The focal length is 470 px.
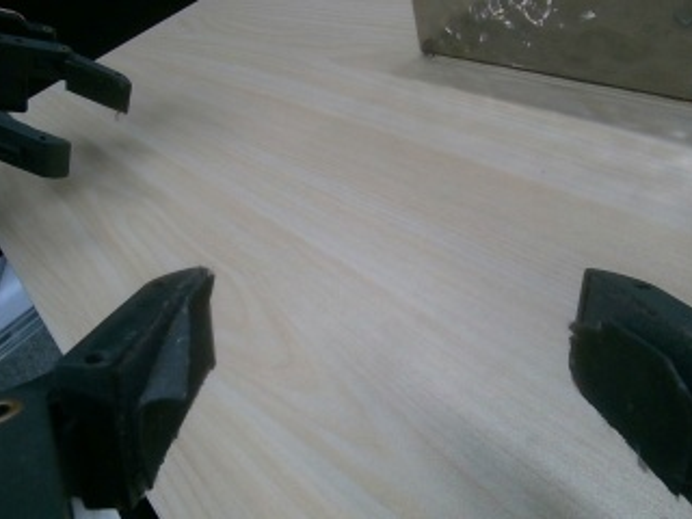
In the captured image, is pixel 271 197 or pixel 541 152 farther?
pixel 271 197

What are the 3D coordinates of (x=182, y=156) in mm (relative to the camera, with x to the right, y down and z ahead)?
(-105, -66, 303)

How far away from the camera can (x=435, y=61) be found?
0.964 ft

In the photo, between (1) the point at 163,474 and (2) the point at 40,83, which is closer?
(1) the point at 163,474

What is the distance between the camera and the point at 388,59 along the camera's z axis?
1.026ft

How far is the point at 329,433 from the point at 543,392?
0.07 meters

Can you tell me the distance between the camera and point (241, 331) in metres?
0.20

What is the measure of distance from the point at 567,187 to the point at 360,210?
9.1cm

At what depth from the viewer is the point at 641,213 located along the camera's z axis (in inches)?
7.05

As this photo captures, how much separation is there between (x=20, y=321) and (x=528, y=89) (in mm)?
1342

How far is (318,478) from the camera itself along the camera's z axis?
0.482 ft

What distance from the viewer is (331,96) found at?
30.2cm

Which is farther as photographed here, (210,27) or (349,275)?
(210,27)

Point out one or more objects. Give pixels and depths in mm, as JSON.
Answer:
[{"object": "bin wall", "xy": [626, 44], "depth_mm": 208}]

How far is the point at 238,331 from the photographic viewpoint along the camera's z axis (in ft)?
0.64

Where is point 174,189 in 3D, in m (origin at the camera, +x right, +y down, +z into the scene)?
(-0.103, -0.042, 0.280)

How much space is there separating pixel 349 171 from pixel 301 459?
0.477ft

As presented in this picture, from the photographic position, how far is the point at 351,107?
0.29 m
